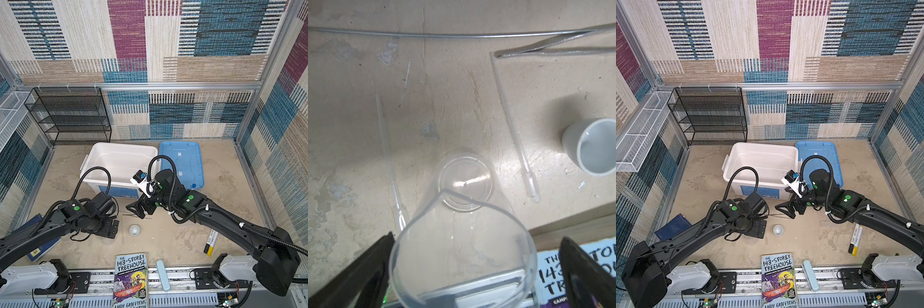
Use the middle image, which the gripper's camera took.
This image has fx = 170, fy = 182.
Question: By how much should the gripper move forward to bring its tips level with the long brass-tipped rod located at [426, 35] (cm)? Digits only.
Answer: 11

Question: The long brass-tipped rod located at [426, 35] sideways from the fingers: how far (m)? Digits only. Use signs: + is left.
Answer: 0.04

